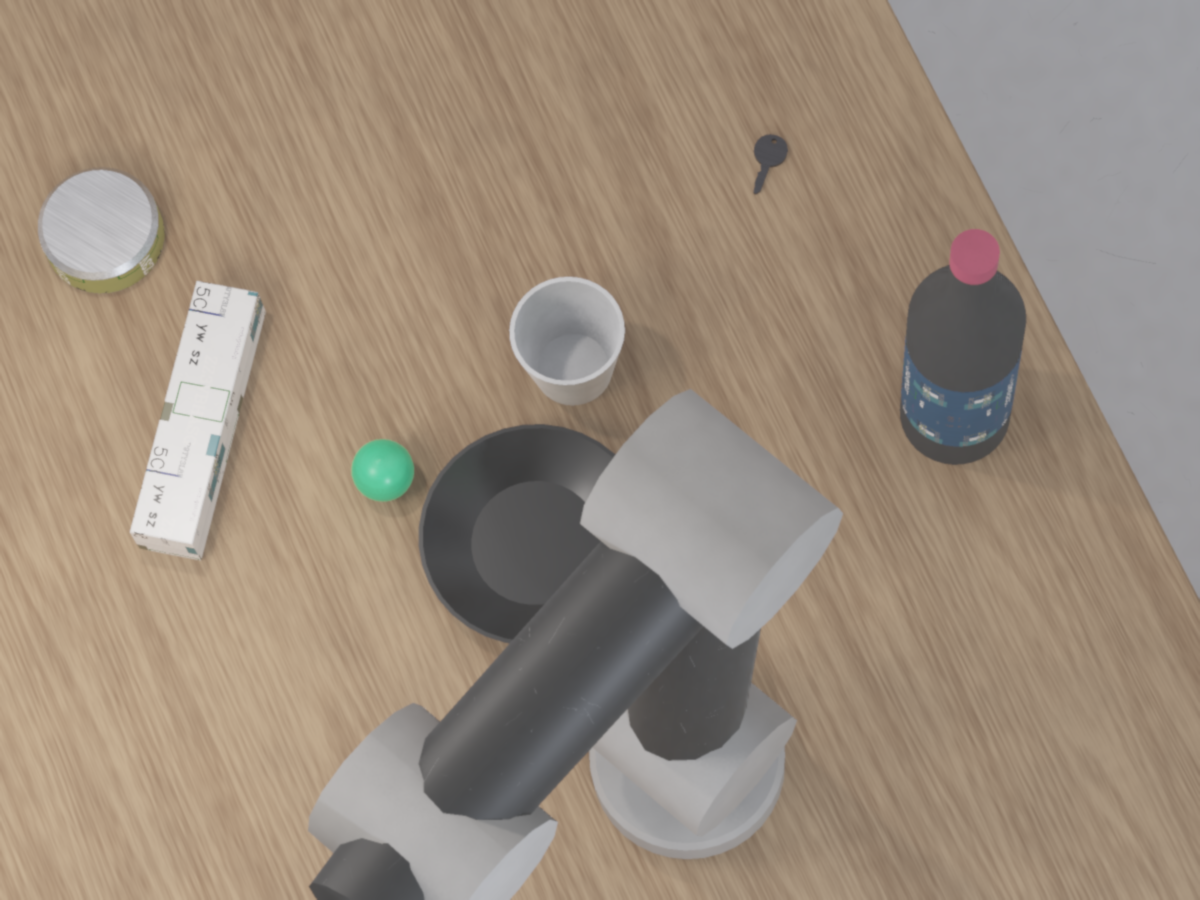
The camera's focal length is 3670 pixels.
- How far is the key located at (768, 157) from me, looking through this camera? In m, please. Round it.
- 2.6 m
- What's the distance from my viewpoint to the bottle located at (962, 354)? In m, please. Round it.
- 2.3 m
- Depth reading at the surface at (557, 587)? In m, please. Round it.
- 2.5 m
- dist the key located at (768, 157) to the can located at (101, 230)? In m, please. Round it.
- 0.5 m
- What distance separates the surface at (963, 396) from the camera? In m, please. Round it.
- 2.4 m
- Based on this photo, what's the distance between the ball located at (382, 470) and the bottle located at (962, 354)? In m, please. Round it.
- 0.4 m
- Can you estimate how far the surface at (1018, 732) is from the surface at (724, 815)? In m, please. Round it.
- 0.2 m
